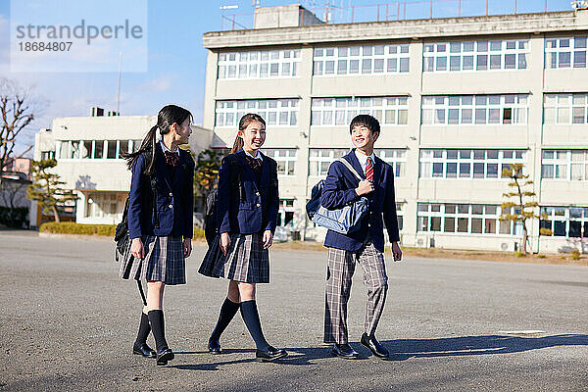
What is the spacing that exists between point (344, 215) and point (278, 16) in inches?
1671

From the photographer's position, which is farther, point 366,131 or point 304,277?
point 304,277

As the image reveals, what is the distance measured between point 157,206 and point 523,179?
3672 cm

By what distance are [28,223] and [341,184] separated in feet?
170

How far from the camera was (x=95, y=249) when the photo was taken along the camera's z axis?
2364 cm

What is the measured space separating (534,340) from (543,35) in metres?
36.0

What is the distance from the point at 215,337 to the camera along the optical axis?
18.0 ft

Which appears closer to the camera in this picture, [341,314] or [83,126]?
[341,314]

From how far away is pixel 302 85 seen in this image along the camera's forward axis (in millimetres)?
43719

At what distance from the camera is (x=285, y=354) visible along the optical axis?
5.12 m

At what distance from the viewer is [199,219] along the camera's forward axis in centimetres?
4641

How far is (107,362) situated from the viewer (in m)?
4.92

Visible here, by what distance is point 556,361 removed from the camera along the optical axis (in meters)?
5.50

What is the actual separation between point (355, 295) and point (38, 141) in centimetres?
5208

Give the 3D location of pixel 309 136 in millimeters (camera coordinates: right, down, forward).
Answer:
(949, -3703, 43375)

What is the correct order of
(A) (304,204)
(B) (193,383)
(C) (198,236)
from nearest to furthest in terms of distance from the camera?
(B) (193,383), (C) (198,236), (A) (304,204)

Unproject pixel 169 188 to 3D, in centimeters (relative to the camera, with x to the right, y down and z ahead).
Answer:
(-93, -5, 518)

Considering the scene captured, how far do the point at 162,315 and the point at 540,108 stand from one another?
37025 mm

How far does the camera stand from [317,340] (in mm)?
6199

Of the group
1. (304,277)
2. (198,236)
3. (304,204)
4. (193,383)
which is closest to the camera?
(193,383)

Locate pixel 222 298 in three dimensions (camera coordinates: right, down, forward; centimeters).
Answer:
(-98, 141, 958)

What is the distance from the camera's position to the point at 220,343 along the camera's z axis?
5887 millimetres

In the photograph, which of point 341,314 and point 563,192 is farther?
point 563,192
